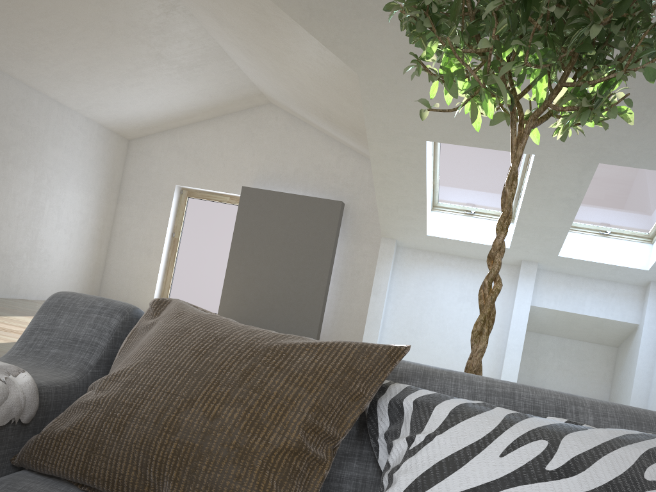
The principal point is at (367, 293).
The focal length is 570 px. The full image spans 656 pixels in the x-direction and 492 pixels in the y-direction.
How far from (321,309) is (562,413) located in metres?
7.48

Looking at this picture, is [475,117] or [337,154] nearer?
[475,117]

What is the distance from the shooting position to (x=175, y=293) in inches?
371

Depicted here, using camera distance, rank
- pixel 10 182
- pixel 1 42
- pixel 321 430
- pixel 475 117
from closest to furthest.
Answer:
pixel 321 430
pixel 475 117
pixel 1 42
pixel 10 182

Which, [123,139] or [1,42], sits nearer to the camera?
[1,42]

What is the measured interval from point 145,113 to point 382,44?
5.37 meters

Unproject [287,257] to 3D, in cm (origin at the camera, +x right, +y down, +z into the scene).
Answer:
(-121, -54, 857)

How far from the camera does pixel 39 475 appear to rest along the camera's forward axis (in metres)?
0.92

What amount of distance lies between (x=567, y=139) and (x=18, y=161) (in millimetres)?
6726

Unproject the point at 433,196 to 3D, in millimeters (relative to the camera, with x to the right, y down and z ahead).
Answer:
(825, -1201, 7102)

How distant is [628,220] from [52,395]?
6763 millimetres

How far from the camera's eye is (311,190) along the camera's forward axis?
8.88m

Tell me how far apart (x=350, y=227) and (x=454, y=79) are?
7230 millimetres

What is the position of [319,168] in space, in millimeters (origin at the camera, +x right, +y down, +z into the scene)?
(-750, -1943, 8884)

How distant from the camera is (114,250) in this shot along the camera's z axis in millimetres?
9428

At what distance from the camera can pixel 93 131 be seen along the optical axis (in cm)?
863

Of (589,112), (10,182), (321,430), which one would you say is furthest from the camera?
(10,182)

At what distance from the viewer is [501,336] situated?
293 inches

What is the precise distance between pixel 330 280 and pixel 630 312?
4.22 meters

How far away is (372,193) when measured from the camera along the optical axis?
8.72m

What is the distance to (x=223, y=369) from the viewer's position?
0.91m

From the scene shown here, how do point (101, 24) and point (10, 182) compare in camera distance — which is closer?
point (101, 24)

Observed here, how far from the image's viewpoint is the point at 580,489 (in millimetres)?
756
